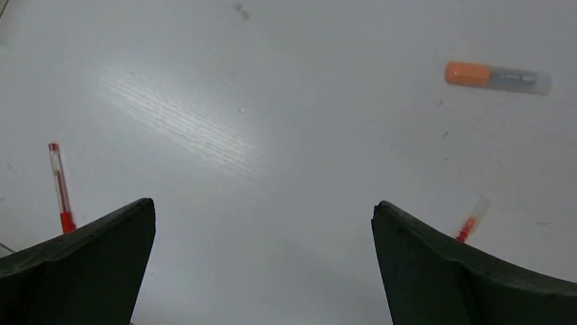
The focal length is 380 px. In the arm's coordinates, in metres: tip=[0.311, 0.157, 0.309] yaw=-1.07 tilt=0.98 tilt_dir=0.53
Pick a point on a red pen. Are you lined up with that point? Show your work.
Red pen: pixel (64, 203)
Spot straight below the gripper: (283, 204)
Error right in the picture: about -0.260 m
Error up in the picture: about -0.001 m
Picture right, in the arm's axes = (cos(yaw), sin(yaw)) = (cos(-1.07), sin(-1.07)) = (0.480, -0.877)
Picture up, in the arm's axes = (-sin(yaw), cos(yaw)) = (0.877, 0.480)
Move = error right * picture right + error up * picture up = -0.260 * (0.480, -0.877) + (-0.001) * (0.877, 0.480) = (-0.126, 0.228) m
Goal = tip + move = (0.311, 0.157) + (-0.126, 0.228) = (0.185, 0.385) m
Distance to move = sqrt((-0.126)^2 + 0.228^2) = 0.260 m
Lined up (within 0.02 m)? 0.260 >= 0.02, so no
